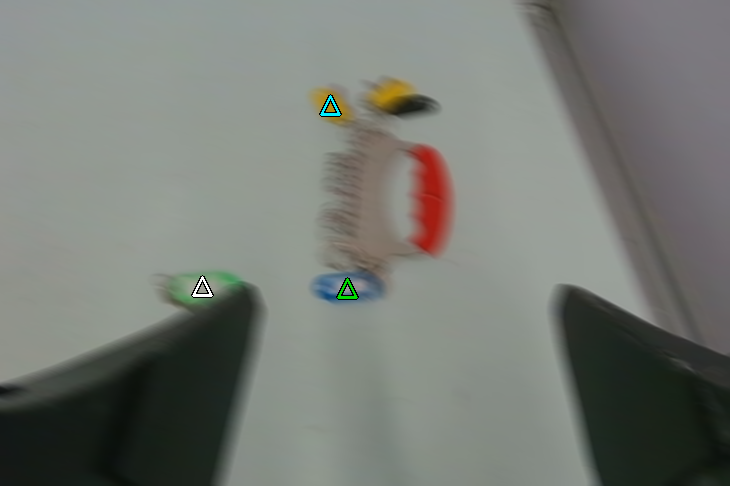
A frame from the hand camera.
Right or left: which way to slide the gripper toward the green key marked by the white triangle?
left

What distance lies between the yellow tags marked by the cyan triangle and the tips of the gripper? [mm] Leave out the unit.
388

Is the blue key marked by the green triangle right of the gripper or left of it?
left

